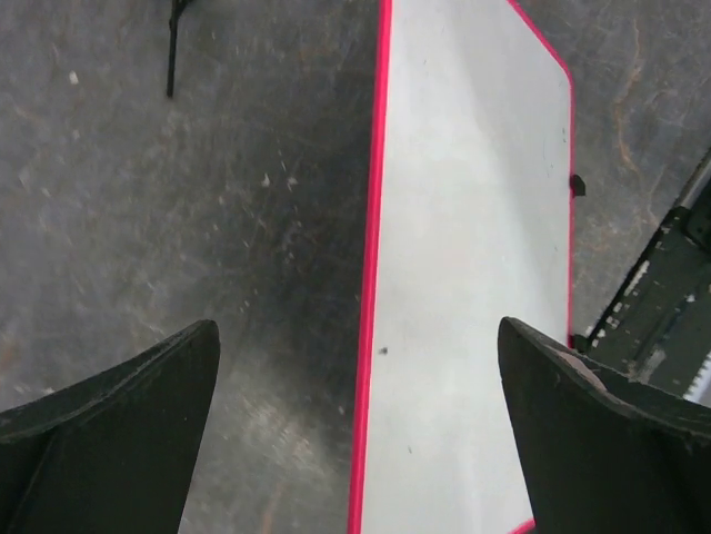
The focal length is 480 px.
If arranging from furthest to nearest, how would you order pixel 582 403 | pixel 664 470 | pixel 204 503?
1. pixel 204 503
2. pixel 582 403
3. pixel 664 470

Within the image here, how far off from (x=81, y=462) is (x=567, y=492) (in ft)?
0.298

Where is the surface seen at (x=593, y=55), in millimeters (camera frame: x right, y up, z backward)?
(263, 234, -524)

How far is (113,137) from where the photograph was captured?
450 mm

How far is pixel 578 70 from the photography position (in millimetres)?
519

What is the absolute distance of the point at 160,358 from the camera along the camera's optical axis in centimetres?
11.0

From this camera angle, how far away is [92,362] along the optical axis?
427 mm

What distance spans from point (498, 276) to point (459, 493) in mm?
149

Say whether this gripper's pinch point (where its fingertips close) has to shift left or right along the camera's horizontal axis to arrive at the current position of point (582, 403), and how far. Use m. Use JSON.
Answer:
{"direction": "right", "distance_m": 0.042}

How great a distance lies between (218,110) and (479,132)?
262mm

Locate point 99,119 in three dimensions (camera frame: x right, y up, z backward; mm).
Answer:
(-240, 138, -450)

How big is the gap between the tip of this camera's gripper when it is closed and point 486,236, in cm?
21.0

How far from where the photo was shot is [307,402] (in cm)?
44.6

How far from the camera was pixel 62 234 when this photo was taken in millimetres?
435

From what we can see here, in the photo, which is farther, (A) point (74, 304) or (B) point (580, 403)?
(A) point (74, 304)

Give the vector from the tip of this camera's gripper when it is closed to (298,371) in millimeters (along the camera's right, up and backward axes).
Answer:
(-53, -78, -298)

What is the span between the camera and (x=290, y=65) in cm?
47.9

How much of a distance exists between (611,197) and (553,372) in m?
0.476

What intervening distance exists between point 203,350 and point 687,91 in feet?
2.031

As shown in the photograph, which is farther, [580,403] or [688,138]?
[688,138]

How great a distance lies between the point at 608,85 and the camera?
1.713 feet

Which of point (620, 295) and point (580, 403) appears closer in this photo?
point (580, 403)

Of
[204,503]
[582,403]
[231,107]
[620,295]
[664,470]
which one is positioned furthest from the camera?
[620,295]

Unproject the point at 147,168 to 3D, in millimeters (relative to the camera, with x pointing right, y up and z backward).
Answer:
(-195, 92, -451)

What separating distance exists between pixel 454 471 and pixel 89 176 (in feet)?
1.313

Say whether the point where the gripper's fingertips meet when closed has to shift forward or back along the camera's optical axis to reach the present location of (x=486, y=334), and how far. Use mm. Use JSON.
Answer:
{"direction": "forward", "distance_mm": 183}

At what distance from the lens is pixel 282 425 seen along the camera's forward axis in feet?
1.446
